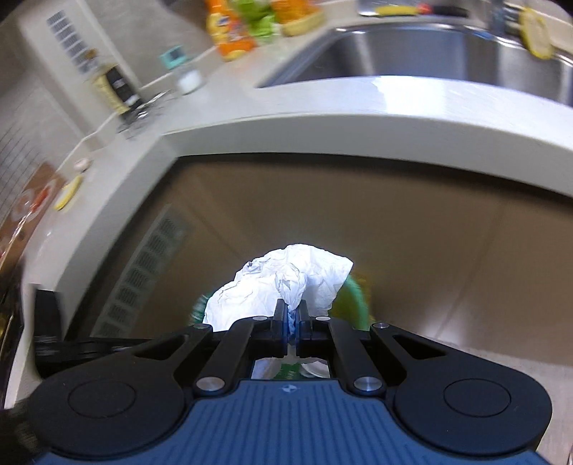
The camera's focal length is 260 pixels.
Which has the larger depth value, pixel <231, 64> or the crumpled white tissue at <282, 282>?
Pixel <231, 64>.
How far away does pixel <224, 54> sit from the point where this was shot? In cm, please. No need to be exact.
56 centimeters.
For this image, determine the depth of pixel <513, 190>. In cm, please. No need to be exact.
21 centimeters.
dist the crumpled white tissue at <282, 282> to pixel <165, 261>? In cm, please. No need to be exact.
43 centimeters.
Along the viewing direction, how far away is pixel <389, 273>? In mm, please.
471 millimeters.
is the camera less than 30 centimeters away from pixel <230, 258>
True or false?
False.
